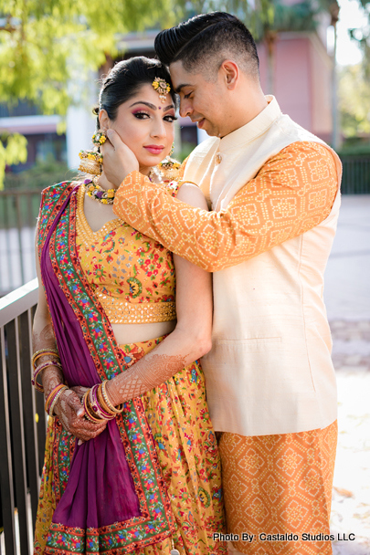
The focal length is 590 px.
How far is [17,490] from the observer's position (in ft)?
8.13

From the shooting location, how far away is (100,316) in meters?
1.86

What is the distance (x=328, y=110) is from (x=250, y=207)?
3326cm

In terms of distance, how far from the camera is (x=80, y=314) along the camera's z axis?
1884 mm

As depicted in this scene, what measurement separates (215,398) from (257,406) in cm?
16

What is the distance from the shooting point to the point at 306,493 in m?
1.85

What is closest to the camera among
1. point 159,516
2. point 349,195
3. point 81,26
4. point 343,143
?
point 159,516

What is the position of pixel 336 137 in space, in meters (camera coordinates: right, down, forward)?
(6.18, -5.71, 23.83)

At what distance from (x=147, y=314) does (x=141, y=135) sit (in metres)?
0.58

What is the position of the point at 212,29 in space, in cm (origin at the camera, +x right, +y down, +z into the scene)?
(9, -82, 193)

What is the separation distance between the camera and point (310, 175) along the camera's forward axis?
5.73 ft

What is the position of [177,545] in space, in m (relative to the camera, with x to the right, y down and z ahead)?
(-0.02, 0.84, 1.83)

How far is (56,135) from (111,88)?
24815 millimetres

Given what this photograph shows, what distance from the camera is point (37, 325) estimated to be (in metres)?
2.16

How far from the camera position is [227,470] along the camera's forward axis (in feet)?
6.32

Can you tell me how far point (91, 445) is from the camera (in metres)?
1.86

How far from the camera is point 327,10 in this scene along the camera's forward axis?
2277 cm

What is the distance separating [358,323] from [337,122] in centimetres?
1965

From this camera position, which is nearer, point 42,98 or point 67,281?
point 67,281

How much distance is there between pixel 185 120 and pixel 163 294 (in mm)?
21295

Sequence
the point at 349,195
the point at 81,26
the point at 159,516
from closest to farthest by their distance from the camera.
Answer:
1. the point at 159,516
2. the point at 81,26
3. the point at 349,195

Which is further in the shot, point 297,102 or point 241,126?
point 297,102

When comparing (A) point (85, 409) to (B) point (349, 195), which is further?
(B) point (349, 195)
